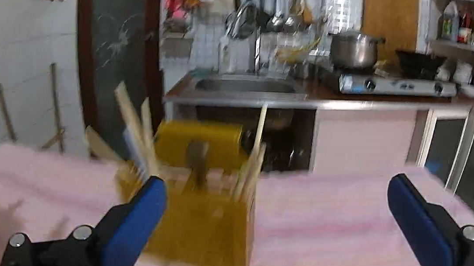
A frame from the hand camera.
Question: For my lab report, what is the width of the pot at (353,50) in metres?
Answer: 0.2 meters

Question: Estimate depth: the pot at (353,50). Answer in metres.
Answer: 1.2 meters

